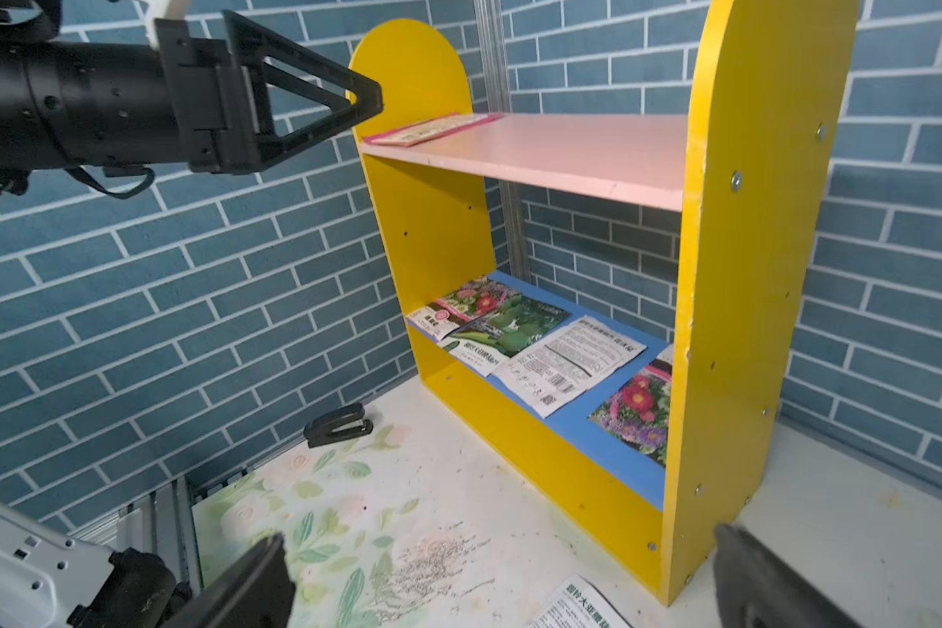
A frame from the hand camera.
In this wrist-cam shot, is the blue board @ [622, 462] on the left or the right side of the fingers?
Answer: right
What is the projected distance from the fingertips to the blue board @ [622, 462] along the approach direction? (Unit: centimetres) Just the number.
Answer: 25.3
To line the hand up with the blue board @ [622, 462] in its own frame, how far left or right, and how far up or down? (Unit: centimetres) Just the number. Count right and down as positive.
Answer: [12.7, 23.2]
